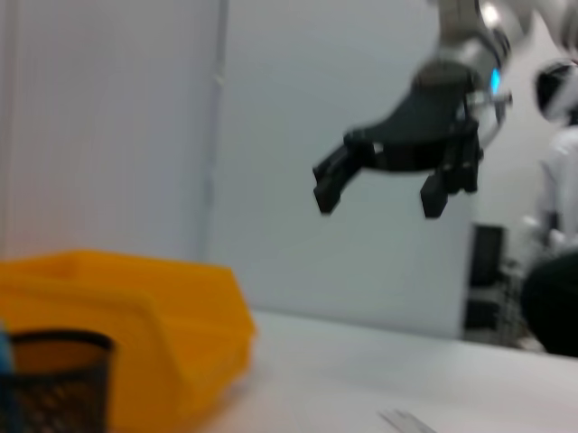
Input: Find the yellow bin. Give the pixel, then the depth in centimetres.
Output: [136, 316], 41.4cm
Input: Is pixel [529, 280] at less than 50cm from the camera? Reply YES or NO.
Output: NO
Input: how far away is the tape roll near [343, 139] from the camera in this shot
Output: not found
Input: Pick the farther one: the pen holder or pixel [98, 230].
Output: pixel [98, 230]
Input: What's the distance from my viewpoint to pixel [23, 67]?
Output: around 50.5cm
